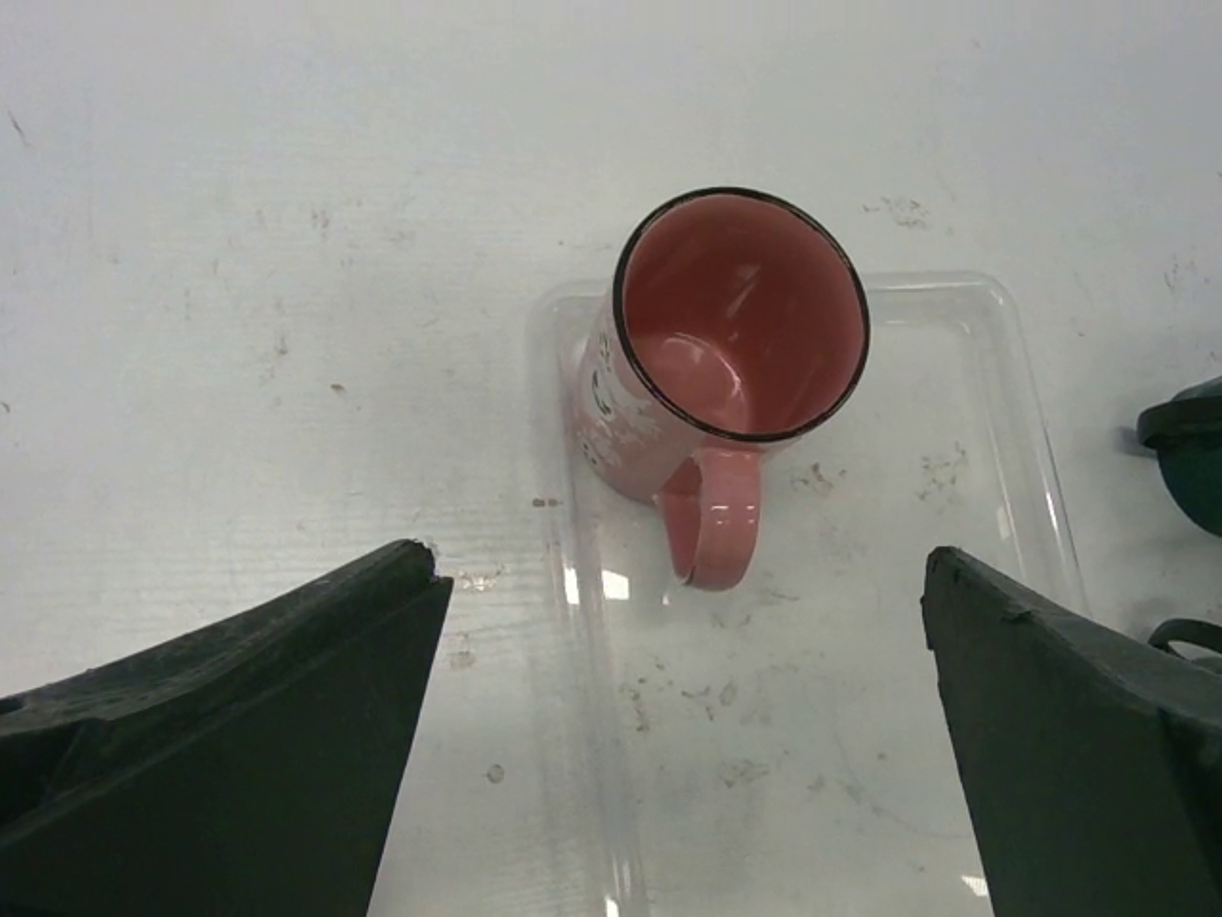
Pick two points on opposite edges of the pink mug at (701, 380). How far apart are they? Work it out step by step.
Real span ≈ 13.0 cm
Opposite edges: (632, 497), (801, 213)
Apparent span = √((801 - 632)² + (497 - 213)²) = 330 px
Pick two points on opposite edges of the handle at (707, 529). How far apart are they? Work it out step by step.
Real span ≈ 4.6 cm
Opposite edges: (707, 447), (707, 589)
Apparent span = 589 - 447 = 142 px
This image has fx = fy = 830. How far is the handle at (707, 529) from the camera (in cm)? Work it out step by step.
Depth = focal length × real span / apparent span = 830 × 4.6 / 142 = 26.9 cm
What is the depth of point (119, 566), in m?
0.30
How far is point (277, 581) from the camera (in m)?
0.32
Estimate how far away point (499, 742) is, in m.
0.32
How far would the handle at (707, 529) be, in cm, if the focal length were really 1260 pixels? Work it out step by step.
Depth = focal length × real span / apparent span = 1260 × 4.6 / 142 = 40.8 cm
